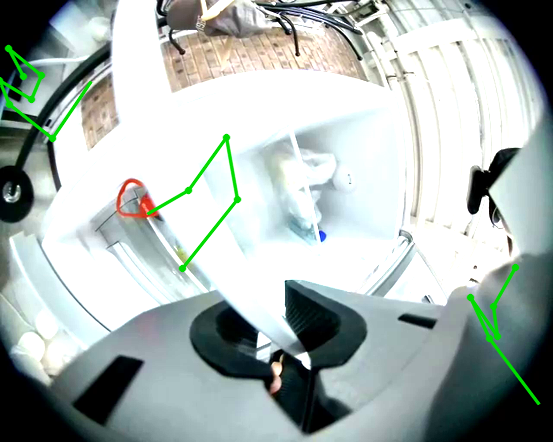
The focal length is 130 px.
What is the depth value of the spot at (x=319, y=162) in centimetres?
Its depth is about 42.5 centimeters.
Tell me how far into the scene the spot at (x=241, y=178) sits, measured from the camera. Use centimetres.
Approximately 52.6 centimeters.
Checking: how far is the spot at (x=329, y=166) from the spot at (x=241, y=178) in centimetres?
They're about 34.9 centimeters apart.
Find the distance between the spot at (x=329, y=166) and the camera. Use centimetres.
Roughly 41.9 centimeters from the viewpoint.
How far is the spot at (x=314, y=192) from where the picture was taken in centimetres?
Roughly 46.2 centimeters.
